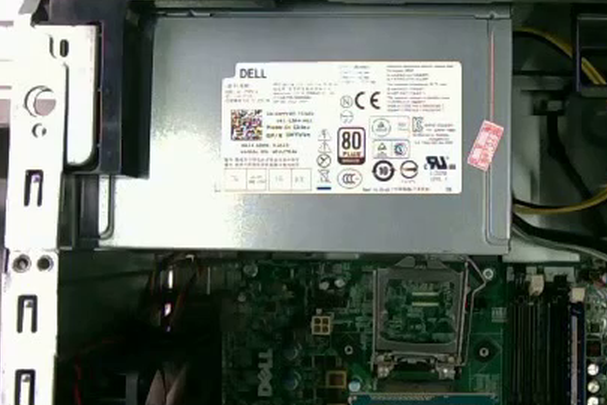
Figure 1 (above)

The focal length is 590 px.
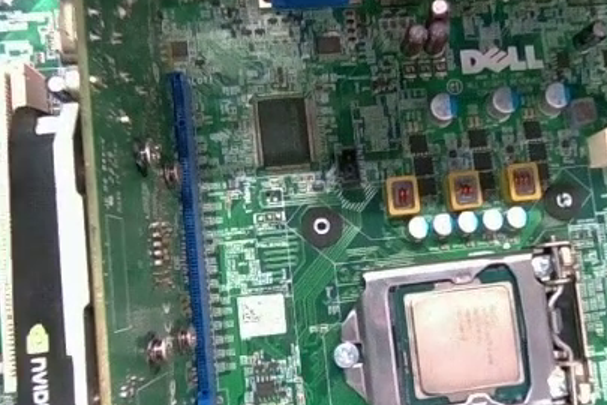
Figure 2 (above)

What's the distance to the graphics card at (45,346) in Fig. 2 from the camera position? About 97 millimeters.
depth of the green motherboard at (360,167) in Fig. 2 About 177 millimeters.
